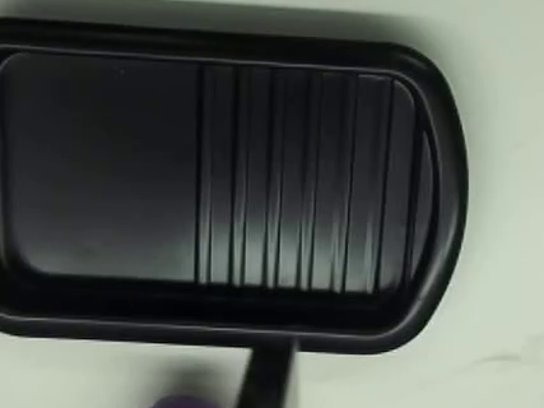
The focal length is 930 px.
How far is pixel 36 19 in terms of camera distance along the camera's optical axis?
45.0 cm

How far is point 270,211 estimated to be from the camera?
0.476 m

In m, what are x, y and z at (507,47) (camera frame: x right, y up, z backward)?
(0.115, 0.076, -0.452)

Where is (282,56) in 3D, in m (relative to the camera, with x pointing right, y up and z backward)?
(0.006, 0.069, -0.445)

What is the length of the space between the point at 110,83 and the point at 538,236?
0.228 metres

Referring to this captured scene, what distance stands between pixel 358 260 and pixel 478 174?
0.247ft

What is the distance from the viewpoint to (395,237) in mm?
473

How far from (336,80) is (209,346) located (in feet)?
0.514

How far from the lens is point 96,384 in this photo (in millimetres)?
512

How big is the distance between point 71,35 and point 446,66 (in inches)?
6.98

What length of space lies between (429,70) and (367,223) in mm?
86

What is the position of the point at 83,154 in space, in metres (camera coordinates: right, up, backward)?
(-0.093, 0.024, -0.478)

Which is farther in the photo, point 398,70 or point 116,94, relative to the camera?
point 116,94

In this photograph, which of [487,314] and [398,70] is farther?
[487,314]

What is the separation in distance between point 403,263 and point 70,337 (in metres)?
0.173

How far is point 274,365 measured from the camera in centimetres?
14.6

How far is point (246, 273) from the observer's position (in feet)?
1.589

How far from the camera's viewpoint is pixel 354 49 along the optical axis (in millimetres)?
439

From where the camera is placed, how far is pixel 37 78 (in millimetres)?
471

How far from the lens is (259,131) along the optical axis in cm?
46.7
